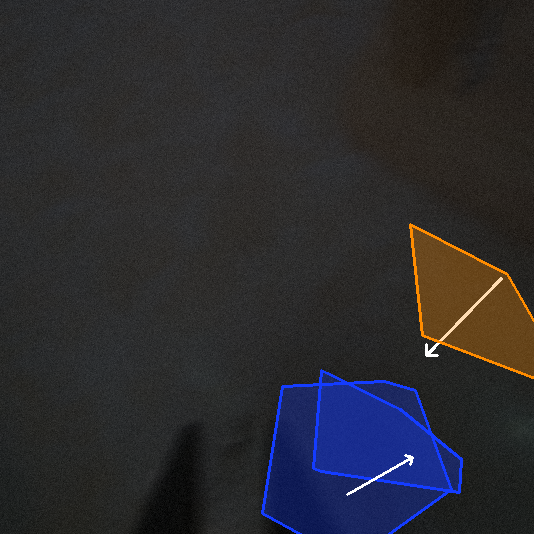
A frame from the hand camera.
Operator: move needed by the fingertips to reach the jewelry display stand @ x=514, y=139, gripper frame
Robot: Right by 0.083 m; up by 0.064 m; forward by 0.048 m.
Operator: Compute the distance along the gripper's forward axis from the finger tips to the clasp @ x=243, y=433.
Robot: 0.023 m.
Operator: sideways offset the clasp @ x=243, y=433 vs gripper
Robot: Right by 0.003 m.
